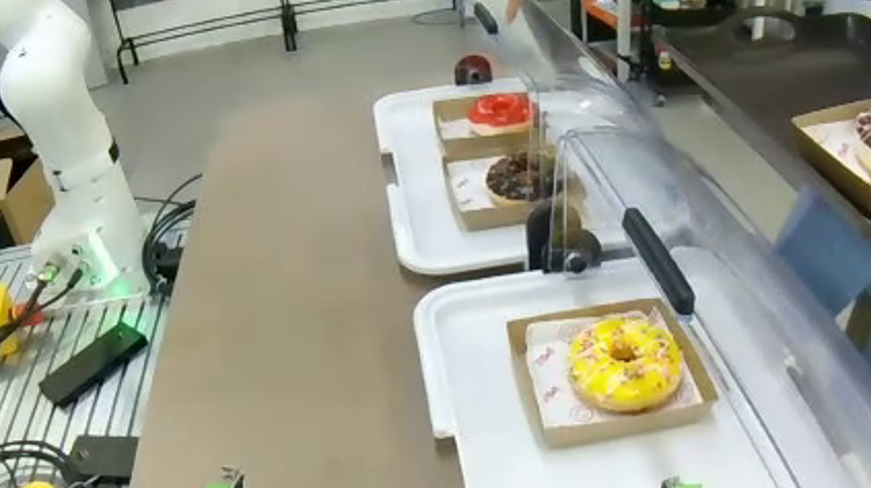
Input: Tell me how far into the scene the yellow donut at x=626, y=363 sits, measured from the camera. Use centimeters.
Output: 57.8 centimeters
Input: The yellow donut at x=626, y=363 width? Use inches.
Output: 3.6 inches
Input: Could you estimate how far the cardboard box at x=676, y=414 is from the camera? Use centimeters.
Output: 54.7 centimeters
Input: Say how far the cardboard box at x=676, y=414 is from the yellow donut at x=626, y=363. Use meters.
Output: 0.059 meters
